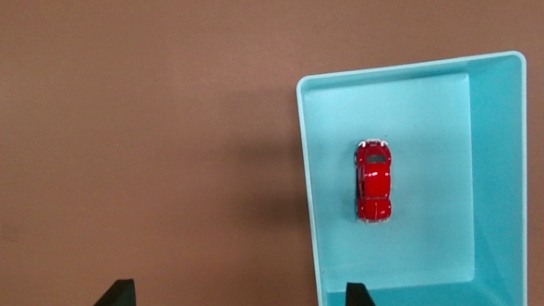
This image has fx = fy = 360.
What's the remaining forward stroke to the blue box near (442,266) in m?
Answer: 0.330 m
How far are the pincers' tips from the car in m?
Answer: 0.333 m
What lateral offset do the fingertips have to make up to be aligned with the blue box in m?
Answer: right: 0.266 m
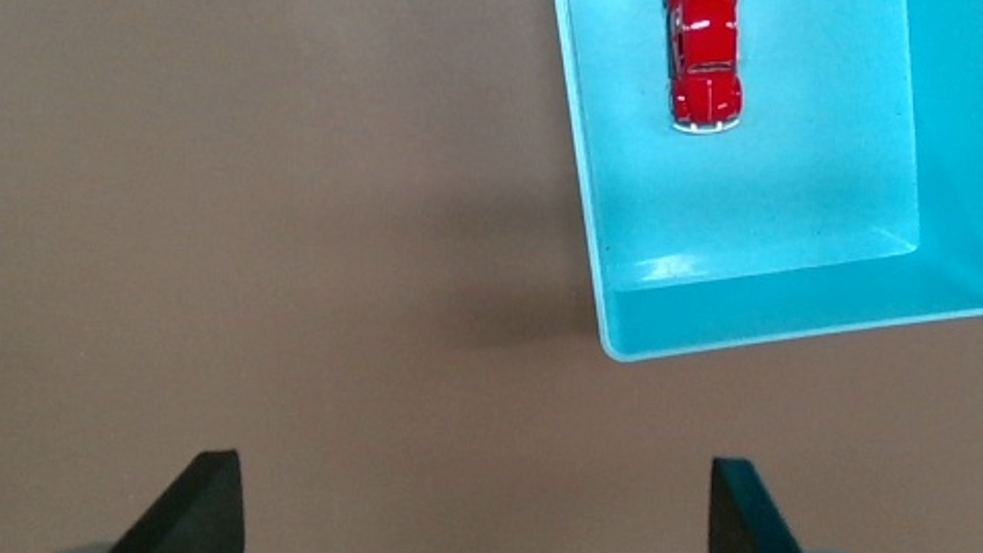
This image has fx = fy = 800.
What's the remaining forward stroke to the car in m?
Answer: 0.345 m
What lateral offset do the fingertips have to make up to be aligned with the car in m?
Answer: right: 0.118 m
